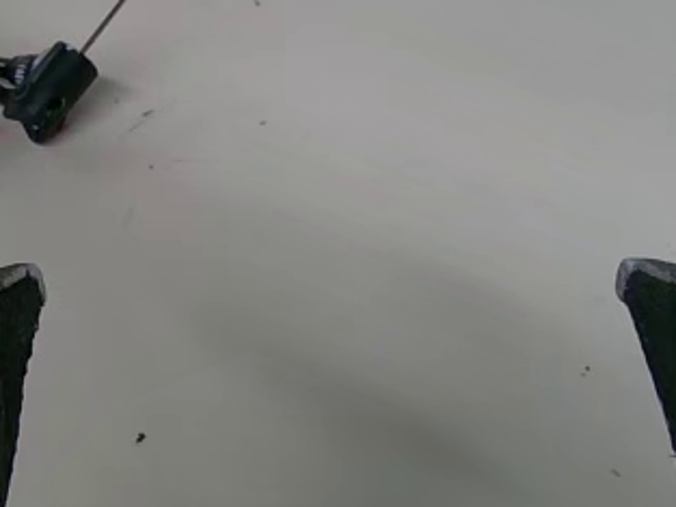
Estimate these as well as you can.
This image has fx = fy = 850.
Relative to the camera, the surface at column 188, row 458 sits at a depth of 6.6 inches.
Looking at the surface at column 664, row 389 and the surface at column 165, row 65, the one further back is the surface at column 165, row 65.
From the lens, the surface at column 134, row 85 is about 10.9 inches away.
